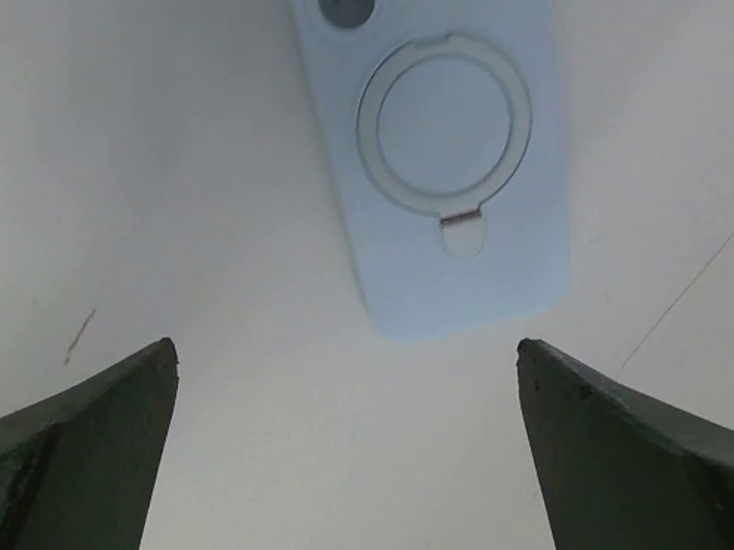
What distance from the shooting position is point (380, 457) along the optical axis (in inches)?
9.47

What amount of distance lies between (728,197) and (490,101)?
0.102 m

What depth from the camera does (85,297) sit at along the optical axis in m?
0.199

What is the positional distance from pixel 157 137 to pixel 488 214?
0.113m

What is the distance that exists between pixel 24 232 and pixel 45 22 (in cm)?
6.6

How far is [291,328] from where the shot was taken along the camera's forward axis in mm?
213

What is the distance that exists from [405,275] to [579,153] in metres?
0.073

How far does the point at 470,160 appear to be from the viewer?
195 mm

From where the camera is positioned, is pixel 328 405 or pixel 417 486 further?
pixel 417 486

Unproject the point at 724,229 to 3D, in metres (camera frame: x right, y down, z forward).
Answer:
(0.135, -0.017, 0.222)

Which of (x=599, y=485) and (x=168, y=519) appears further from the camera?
(x=168, y=519)

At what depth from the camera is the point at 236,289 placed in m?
0.205

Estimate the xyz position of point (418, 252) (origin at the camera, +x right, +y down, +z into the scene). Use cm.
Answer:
(1.8, -0.8, 20.4)

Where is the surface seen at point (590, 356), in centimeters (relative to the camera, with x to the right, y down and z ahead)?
(9.1, 3.3, 23.5)

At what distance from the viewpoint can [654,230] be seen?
0.715 feet

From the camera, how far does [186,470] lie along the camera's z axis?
0.231m

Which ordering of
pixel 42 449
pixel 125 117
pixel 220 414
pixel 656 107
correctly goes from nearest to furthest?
pixel 42 449 < pixel 125 117 < pixel 656 107 < pixel 220 414

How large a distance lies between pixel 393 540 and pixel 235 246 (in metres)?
0.154

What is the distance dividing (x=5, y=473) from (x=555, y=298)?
188 millimetres

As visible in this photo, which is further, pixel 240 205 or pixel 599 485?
pixel 240 205

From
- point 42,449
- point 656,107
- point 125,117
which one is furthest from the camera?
point 656,107

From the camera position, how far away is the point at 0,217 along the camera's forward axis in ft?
0.607

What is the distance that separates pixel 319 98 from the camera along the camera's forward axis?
0.181 metres
